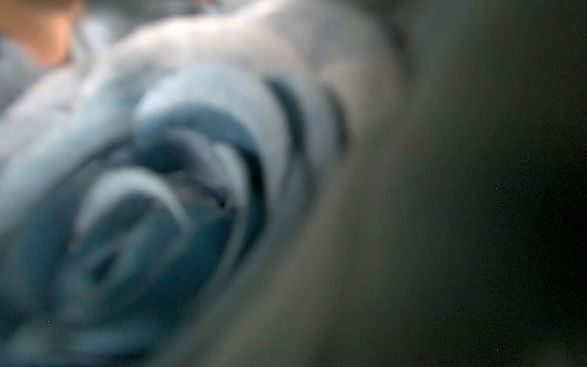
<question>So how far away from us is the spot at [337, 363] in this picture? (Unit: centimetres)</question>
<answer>6.1 cm</answer>
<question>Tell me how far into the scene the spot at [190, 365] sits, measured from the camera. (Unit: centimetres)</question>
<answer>6.3 cm</answer>
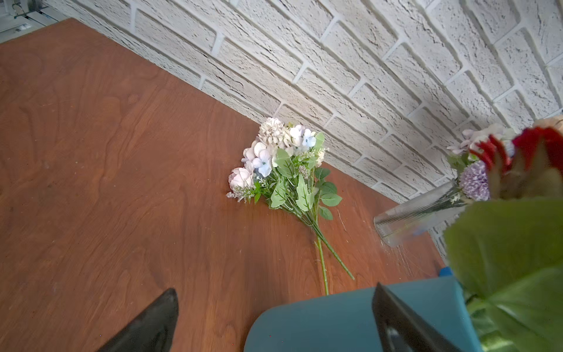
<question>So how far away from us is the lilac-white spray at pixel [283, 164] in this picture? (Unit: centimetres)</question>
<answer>33.1 cm</answer>
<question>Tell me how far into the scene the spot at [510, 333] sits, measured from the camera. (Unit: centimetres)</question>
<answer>9.4 cm</answer>
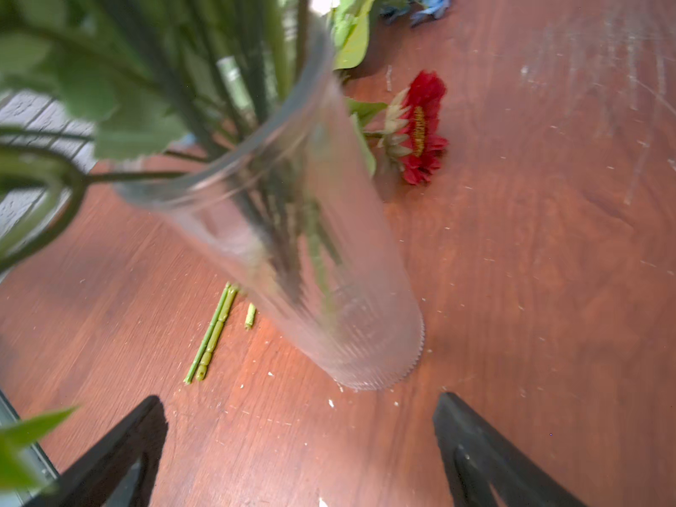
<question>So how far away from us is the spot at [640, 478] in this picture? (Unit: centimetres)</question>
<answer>16.2 cm</answer>
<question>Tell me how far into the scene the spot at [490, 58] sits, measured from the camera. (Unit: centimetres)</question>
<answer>32.6 cm</answer>
